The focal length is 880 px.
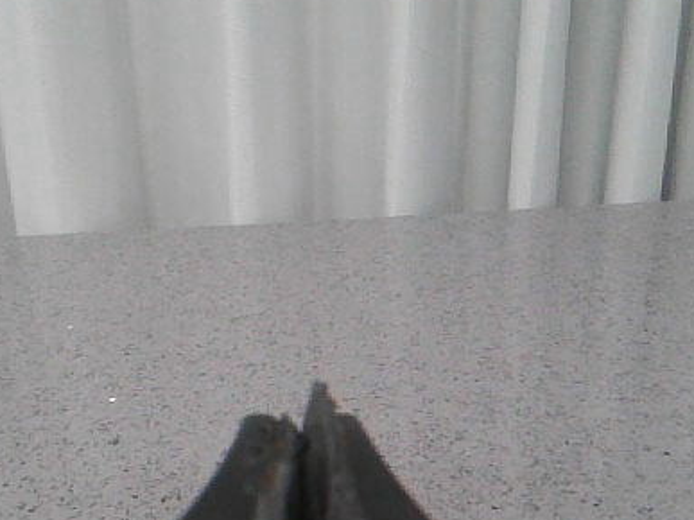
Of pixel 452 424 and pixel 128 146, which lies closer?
pixel 452 424

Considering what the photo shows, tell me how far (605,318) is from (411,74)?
27.0cm

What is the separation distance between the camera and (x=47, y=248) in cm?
71.0

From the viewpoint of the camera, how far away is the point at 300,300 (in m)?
0.604

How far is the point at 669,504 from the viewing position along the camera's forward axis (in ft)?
1.297

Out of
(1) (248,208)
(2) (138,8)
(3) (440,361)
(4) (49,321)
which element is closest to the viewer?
(3) (440,361)

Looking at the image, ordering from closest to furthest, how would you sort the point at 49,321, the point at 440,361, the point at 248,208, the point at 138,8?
the point at 440,361
the point at 49,321
the point at 138,8
the point at 248,208

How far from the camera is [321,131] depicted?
75.4 cm

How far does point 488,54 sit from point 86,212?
1.191ft

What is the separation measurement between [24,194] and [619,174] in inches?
20.20

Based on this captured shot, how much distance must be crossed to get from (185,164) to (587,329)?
368 mm

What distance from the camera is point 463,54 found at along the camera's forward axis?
2.444ft

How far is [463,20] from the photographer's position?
0.735 m

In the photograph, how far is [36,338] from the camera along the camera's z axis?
558 mm

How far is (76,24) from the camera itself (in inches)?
27.18

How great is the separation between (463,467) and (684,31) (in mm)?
499

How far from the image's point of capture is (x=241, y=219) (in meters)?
0.756

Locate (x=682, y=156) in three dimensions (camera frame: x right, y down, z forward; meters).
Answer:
(0.295, -0.091, 0.798)

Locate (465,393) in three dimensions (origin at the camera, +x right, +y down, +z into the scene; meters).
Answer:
(0.065, 0.074, 0.486)

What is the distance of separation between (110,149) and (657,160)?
47.0 centimetres

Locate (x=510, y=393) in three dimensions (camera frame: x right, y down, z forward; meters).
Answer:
(0.089, 0.073, 0.485)

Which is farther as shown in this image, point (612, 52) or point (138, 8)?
point (612, 52)

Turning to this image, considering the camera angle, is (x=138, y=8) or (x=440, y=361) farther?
(x=138, y=8)
